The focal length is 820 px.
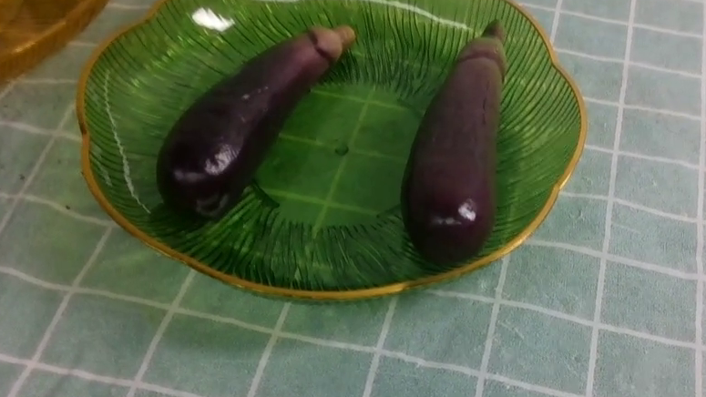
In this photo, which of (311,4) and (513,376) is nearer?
(513,376)

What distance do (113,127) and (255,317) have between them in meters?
0.125

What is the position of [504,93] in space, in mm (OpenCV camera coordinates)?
(86, -60, 469)

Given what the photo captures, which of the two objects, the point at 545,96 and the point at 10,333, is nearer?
the point at 10,333

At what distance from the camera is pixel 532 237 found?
40.7 cm

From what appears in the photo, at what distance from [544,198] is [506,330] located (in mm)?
67

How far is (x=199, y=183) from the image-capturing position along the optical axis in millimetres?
395

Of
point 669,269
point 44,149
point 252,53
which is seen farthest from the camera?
point 252,53

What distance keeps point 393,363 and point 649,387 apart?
0.114m

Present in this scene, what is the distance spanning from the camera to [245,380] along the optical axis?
36.0 cm

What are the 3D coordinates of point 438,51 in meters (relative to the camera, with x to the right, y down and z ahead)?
(0.051, -0.087, 0.495)

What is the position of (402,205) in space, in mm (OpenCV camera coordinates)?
(23, 3, 390)

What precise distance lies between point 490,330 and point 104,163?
0.646ft

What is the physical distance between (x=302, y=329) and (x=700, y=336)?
0.607 feet

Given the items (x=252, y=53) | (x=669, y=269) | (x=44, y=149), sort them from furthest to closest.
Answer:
(x=252, y=53) > (x=44, y=149) > (x=669, y=269)

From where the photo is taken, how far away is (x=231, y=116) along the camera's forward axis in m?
0.411

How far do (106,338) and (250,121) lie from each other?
0.398ft

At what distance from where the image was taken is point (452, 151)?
388mm

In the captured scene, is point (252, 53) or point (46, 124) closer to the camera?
point (46, 124)

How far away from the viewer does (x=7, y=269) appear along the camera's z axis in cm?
40.3

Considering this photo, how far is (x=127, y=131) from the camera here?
43.7 cm

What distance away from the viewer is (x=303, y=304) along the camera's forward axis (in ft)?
1.264

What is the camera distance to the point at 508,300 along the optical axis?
0.382 meters
